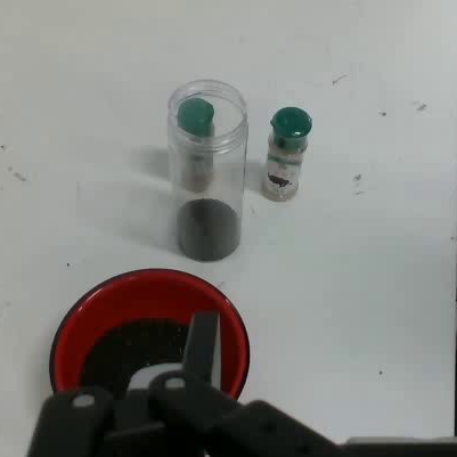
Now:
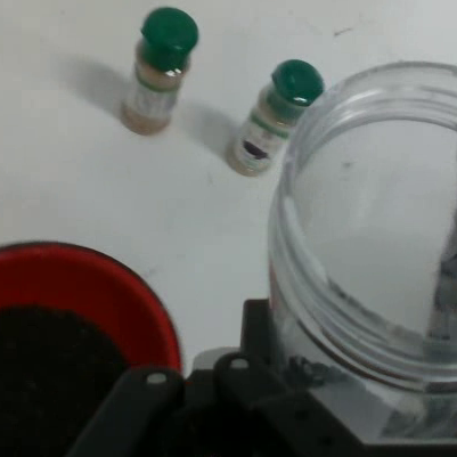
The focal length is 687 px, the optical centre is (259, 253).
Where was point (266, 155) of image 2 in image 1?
[287, 182]
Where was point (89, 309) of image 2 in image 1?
[177, 314]
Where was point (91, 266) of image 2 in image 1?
[170, 280]
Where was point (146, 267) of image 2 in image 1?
[215, 281]
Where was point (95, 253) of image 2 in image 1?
[171, 271]
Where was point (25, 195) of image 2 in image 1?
[123, 249]
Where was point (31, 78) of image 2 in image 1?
[113, 171]
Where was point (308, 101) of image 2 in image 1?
[301, 133]
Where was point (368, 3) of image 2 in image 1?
[356, 53]
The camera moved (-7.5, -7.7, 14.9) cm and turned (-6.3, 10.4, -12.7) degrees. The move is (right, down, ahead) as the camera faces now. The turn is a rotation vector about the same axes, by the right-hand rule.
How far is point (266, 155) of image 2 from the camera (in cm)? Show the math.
In image 1: (287, 182)
Lens distortion: small
Corrected for the turn = (287, 182) rotated by (6.3, -10.4, 12.7) degrees = (186, 98)
Disparity in x = 186 - 266 = -80 px
Pixels from centre = 186 - 259 = -73 px
Depth = (focal length · move right - pixels from centre · move ahead) / disparity = (687 · (-7.5) - (-73) · 14.9) / (-80) = (-5152.5 - (-1087.7)) / (-80) = -4064.8 / (-80) = 50.8 cm
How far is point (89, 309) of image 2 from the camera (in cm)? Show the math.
In image 1: (177, 314)
Lens distortion: small
Corrected for the turn = (177, 314) rotated by (6.3, -10.4, 12.7) degrees = (44, 205)
Disparity in y = 205 - 309 = -104 px
Pixels from centre = 205 - 253 = -48 px
Depth = (focal length · move down - pixels from centre · move ahead) / disparity = (687 · (-7.7) - (-48) · 14.9) / (-104) = (-5289.9 - (-715.2)) / (-104) = -4574.7 / (-104) = 44.0 cm
